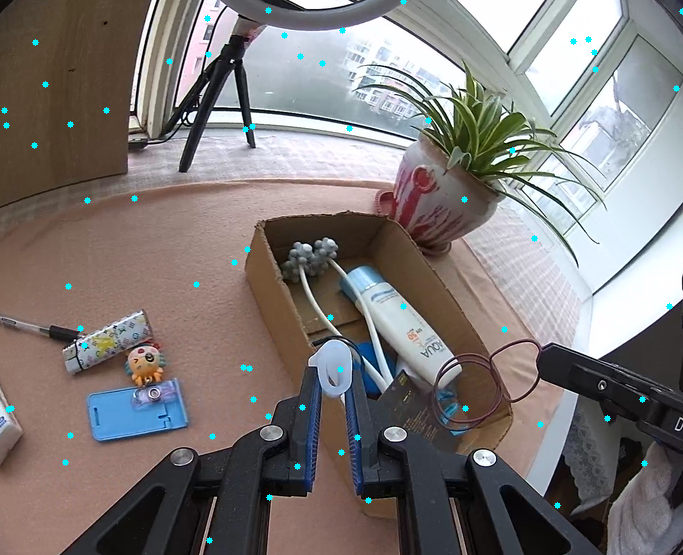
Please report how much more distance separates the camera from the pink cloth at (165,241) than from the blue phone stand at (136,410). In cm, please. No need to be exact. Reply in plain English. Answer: About 10 centimetres further away.
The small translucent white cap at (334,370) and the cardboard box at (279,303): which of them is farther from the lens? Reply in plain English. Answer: The cardboard box is further.
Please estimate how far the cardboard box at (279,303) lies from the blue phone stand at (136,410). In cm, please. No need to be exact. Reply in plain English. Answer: Around 13 centimetres, point to point.
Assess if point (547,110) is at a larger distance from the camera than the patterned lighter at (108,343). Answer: Yes
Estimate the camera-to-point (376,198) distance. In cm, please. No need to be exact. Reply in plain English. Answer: I'd estimate 45 centimetres.
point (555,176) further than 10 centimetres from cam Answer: Yes
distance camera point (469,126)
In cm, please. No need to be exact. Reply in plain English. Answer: Maybe 27 centimetres.
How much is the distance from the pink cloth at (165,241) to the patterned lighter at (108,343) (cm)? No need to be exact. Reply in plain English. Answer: My estimate is 13 centimetres.
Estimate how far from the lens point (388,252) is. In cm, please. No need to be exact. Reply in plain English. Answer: Estimated at 34 centimetres.
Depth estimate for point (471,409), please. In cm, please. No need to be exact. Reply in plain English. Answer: 27 centimetres from the camera.
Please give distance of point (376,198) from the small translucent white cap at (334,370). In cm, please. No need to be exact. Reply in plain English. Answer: Estimated: 39 centimetres.
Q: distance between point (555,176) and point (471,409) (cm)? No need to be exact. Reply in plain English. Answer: Straight line: 34 centimetres.
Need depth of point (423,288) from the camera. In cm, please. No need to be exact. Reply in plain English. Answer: About 31 centimetres from the camera.
